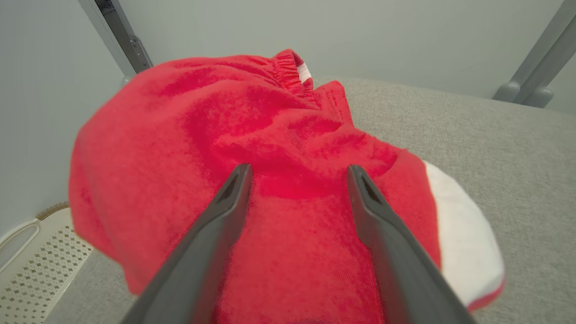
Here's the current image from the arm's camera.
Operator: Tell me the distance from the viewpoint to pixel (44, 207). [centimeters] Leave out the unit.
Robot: 42.3
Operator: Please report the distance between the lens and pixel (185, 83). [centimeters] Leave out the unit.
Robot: 14.0
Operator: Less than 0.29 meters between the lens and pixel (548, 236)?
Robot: Yes
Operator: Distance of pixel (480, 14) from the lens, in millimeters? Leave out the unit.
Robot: 396
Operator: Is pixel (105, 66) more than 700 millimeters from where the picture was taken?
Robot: No
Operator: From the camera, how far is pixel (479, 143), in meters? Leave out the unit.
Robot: 0.214
